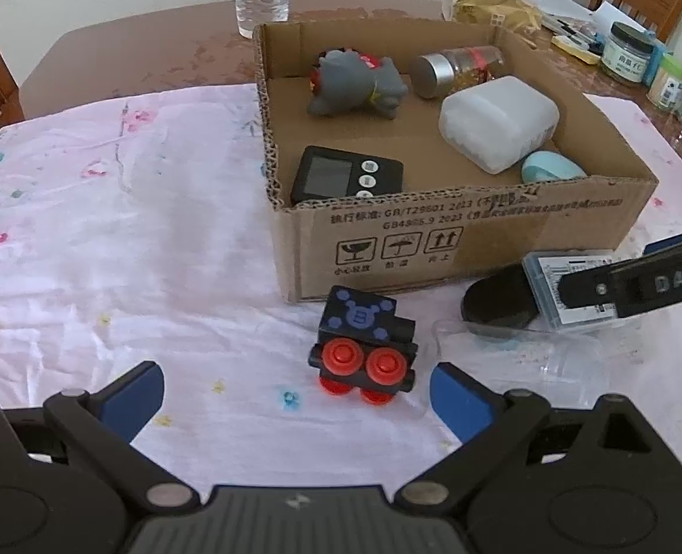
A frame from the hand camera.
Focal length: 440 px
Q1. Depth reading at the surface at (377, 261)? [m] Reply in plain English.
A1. The depth is 0.227 m.

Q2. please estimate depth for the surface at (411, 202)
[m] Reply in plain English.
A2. It's about 0.195 m away.

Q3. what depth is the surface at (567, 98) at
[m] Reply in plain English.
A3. About 0.302 m from the camera.

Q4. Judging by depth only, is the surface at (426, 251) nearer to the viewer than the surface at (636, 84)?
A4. Yes.

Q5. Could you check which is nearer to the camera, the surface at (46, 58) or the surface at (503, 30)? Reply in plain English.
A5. Pretty sure it's the surface at (503, 30).

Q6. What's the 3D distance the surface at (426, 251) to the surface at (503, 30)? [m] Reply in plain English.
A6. My estimate is 0.296 m.

